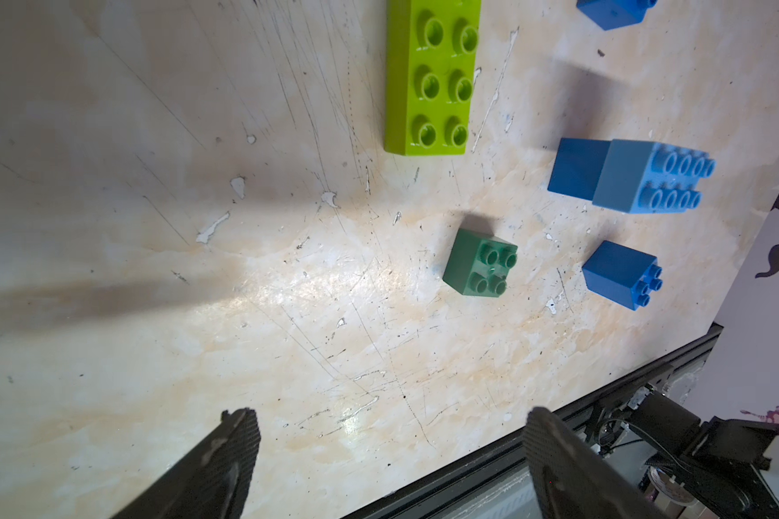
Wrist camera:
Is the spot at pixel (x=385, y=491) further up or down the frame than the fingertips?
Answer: down
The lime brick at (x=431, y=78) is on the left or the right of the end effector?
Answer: right
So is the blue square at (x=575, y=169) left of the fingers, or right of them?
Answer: right
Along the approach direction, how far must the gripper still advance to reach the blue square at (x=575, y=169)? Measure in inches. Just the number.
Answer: 4.8
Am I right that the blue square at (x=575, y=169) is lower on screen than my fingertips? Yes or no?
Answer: no
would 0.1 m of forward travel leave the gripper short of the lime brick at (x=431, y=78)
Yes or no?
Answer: no
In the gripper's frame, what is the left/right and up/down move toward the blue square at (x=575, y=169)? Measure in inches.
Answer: right: 4.5; up: 2.0
